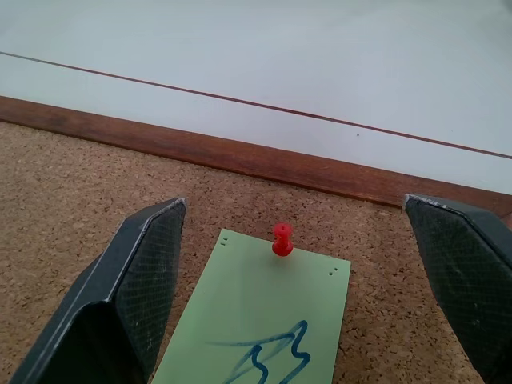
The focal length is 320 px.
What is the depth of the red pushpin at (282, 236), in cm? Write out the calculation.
Physical span ~ 1.3 cm
Edges: (282, 223), (282, 256)
Apparent span = 256 - 223 = 33 px
Distance = focal length * physical span / apparent span = 320 * 1.3 / 33 = 12.6 cm
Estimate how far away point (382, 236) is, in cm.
12.3
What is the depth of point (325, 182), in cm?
13.9
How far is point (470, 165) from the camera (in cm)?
15.0
